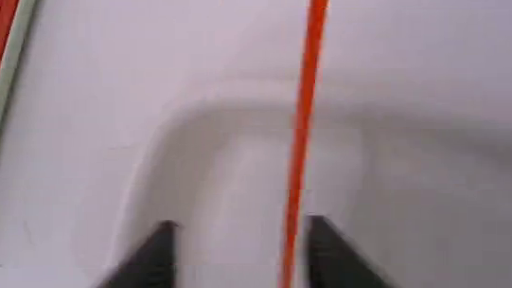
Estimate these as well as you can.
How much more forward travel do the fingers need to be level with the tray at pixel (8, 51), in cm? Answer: Still 17.7 cm.
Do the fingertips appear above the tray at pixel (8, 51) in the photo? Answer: No.
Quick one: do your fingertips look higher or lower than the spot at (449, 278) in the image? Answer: The fingertips are higher in the image.
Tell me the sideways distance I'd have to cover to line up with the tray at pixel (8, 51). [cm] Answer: Looks like 16.4 cm to the left.
